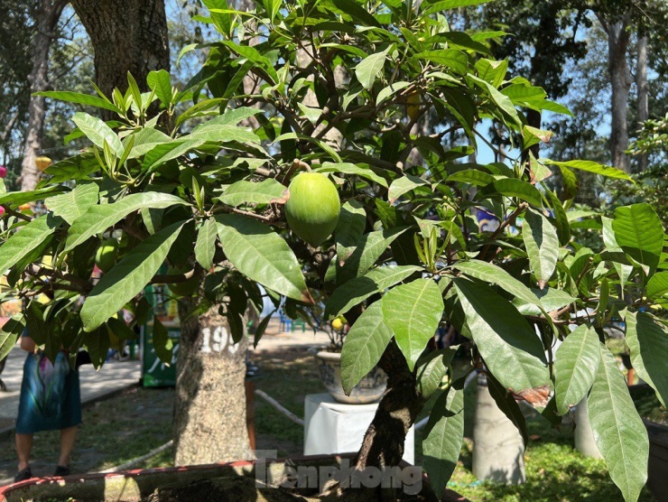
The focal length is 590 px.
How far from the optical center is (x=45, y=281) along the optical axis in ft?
4.50

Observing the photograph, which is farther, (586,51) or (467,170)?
(586,51)

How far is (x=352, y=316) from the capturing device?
4.83 ft

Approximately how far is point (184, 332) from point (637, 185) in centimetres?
317

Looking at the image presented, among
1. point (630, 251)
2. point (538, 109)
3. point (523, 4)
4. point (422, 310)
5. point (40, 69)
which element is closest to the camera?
point (422, 310)

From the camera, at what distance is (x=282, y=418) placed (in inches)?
232

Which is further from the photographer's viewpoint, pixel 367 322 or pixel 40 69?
pixel 40 69

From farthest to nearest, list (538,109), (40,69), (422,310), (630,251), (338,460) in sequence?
1. (40,69)
2. (338,460)
3. (538,109)
4. (630,251)
5. (422,310)

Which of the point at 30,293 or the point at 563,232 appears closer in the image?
the point at 563,232

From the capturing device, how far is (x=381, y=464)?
5.16 feet

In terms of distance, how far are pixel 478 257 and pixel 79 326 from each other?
0.99 meters

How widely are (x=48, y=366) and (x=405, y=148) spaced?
3.54 m

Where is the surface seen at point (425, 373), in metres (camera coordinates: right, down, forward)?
(0.17, 0.22, 1.07)

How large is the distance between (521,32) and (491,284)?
8538 millimetres

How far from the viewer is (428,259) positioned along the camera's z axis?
3.18 ft

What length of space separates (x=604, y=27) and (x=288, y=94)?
14.6 meters

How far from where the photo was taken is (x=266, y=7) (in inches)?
47.9

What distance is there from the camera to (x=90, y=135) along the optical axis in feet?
3.26

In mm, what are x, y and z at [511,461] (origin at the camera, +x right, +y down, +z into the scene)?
(1198, 1424, 3957)

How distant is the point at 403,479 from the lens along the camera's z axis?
1.64 m

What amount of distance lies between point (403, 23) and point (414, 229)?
442 mm

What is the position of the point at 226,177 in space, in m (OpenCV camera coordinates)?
(-0.21, -0.15, 1.16)

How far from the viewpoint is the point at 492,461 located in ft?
13.1
